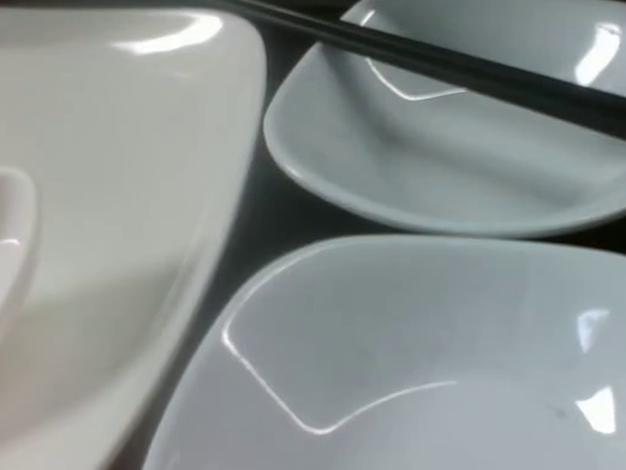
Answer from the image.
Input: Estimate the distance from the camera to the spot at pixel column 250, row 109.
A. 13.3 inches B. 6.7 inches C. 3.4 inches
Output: A. 13.3 inches
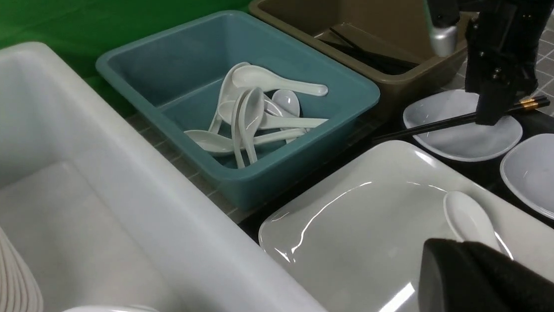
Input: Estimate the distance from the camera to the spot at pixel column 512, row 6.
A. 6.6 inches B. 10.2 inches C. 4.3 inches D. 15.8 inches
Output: D. 15.8 inches
